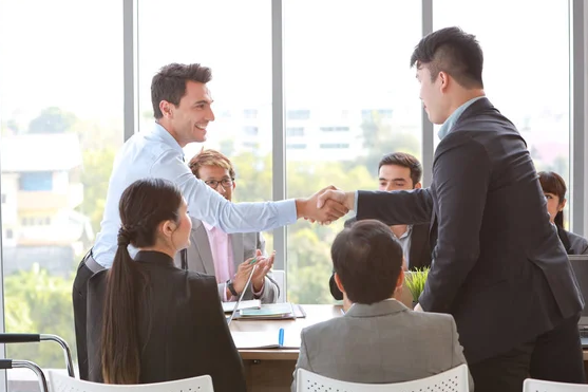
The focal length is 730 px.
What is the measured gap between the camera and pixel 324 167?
14.1ft

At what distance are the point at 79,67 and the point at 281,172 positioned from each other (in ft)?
4.55

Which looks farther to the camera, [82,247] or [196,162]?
[82,247]

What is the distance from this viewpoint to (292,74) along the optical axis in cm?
429

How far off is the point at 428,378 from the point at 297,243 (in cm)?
276

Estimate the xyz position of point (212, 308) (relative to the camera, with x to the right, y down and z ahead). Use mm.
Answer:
(-217, 299, 1937)

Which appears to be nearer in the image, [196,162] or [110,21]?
[196,162]

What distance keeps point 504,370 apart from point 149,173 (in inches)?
60.8

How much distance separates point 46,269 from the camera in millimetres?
4479

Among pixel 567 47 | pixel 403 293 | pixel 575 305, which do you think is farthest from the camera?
pixel 567 47

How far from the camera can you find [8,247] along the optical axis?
4509mm

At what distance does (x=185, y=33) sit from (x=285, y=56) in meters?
0.61

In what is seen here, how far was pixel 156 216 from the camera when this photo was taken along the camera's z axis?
204 cm

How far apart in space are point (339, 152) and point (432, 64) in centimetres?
214

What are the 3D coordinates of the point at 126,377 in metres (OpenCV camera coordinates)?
(-0.44, 0.47, 1.88)

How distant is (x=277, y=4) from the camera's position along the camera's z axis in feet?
13.9

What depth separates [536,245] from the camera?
1956 millimetres

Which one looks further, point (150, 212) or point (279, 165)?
point (279, 165)

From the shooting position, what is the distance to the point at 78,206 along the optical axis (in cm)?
445

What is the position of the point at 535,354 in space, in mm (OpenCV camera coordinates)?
(675, 442, 2029)

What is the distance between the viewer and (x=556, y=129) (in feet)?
13.8

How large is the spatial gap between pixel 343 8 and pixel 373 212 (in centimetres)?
200

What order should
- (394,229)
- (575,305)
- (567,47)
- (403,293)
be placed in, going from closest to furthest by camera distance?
(575,305), (403,293), (394,229), (567,47)
